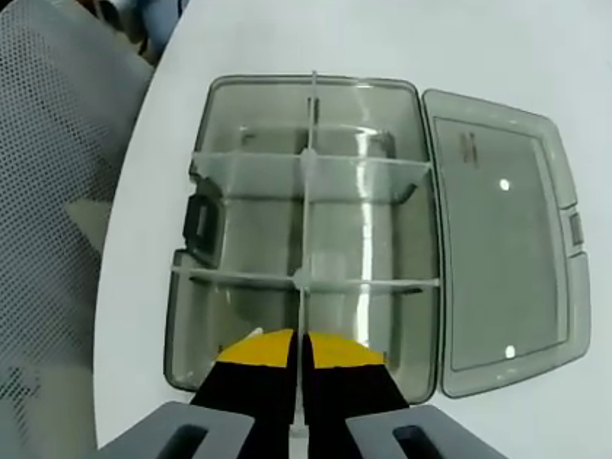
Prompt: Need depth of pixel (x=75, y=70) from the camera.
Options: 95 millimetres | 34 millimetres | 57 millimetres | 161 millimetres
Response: 161 millimetres

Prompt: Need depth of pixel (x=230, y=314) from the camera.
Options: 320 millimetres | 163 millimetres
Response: 163 millimetres

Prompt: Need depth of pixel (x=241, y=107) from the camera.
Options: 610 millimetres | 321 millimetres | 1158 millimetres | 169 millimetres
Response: 169 millimetres

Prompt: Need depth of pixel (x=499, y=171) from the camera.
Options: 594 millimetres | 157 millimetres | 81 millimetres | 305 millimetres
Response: 157 millimetres

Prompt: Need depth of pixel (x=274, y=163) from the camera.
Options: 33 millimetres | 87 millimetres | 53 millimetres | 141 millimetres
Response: 141 millimetres

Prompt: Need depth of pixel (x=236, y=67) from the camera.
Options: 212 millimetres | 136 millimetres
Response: 212 millimetres

